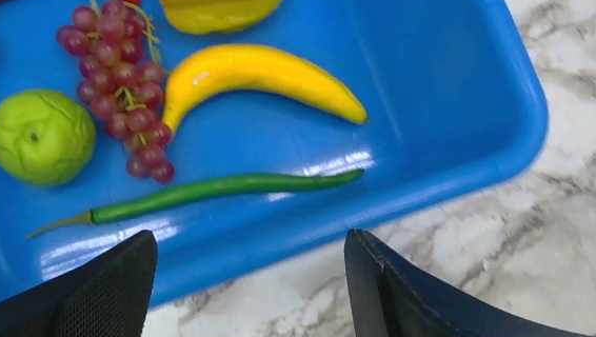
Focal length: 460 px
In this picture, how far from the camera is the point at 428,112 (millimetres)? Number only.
346
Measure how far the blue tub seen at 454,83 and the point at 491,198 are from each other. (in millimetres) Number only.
129
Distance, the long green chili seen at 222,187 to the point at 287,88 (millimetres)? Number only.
90
